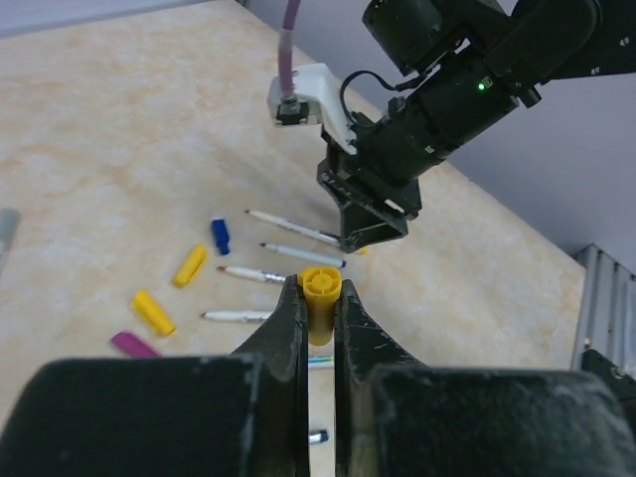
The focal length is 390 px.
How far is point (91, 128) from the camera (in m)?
0.39
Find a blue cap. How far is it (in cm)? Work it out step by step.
Pixel: (220, 229)
Edges: (215, 219), (227, 254)
Size in the image = √((227 - 215)² + (254 - 219)²) = 37 px
Actual size ≈ 3.5 cm
Depth = focal length × actual size / size in the image = 390 × 3.5 / 37 = 36.9 cm
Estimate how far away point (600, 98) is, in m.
0.49
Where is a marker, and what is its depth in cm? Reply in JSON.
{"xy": [288, 250], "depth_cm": 37.8}
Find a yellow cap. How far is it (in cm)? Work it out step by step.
Pixel: (142, 303)
Edges: (135, 295), (169, 333)
Size in the image = √((169 - 135)² + (333 - 295)²) = 51 px
Actual size ≈ 4.1 cm
Depth = focal length × actual size / size in the image = 390 × 4.1 / 51 = 31.4 cm
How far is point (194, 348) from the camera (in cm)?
30.1
